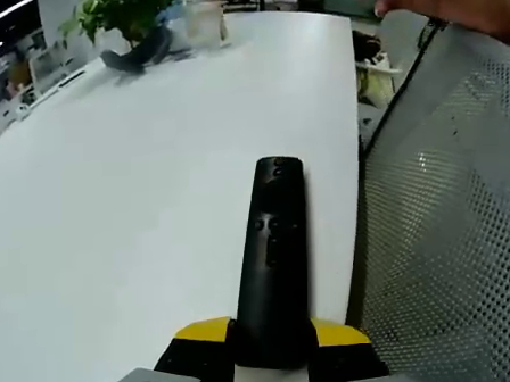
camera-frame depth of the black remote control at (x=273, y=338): 0.10 m
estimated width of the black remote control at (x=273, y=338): 0.04 m
